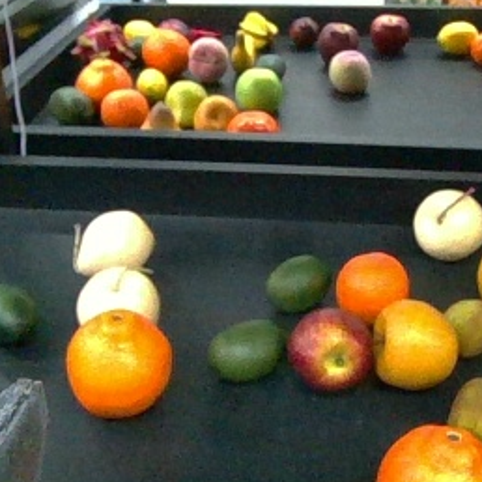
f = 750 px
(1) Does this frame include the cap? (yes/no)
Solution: no
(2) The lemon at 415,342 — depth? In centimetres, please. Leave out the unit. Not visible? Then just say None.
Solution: 70.7
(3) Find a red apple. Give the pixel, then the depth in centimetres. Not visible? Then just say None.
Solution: 329,348, 70.8 centimeters
